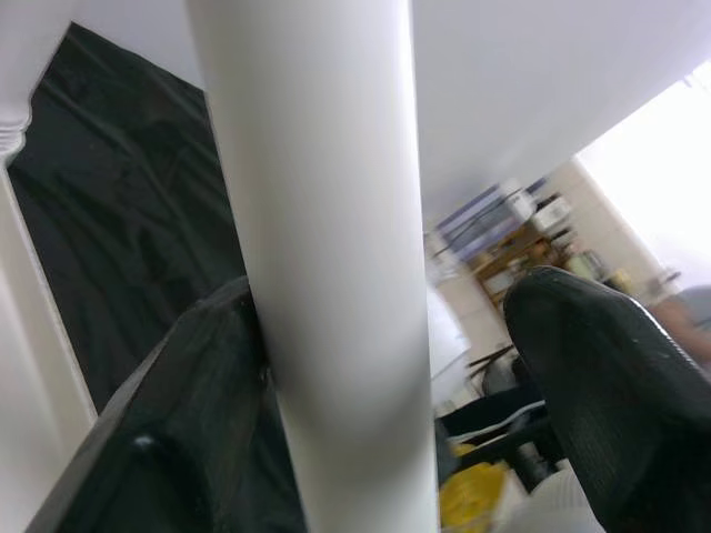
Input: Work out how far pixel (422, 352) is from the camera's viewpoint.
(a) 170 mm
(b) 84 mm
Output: (b)
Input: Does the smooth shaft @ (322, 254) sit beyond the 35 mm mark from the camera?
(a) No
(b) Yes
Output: (b)
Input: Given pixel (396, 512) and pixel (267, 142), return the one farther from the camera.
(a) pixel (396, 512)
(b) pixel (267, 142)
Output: (a)
